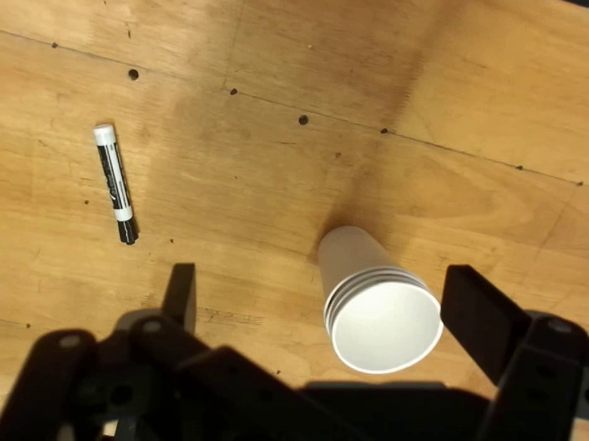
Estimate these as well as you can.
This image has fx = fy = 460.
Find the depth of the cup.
approximately 36.1 cm
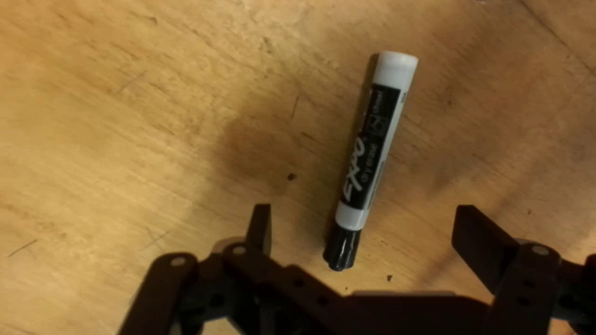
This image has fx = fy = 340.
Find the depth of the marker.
approximately 15.8 cm
